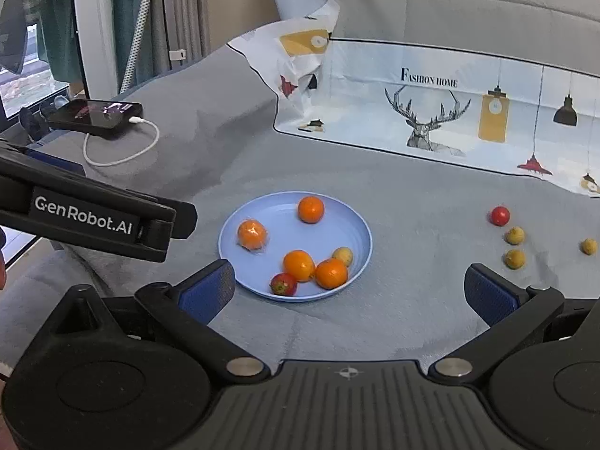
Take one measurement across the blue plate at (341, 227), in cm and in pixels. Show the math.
Actual span ≈ 19.7 cm
Opposite edges: (218, 246), (371, 246)
Span in pixels = 371 - 218 = 153 px
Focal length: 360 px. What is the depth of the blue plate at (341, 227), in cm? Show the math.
Depth = focal length * actual span / span in pixels = 360 * 19.7 / 153 = 46.4 cm
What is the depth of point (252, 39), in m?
0.684
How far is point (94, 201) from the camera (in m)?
0.096
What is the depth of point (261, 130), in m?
0.672
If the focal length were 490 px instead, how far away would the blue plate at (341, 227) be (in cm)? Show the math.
Depth = focal length * actual span / span in pixels = 490 * 19.7 / 153 = 63.1 cm
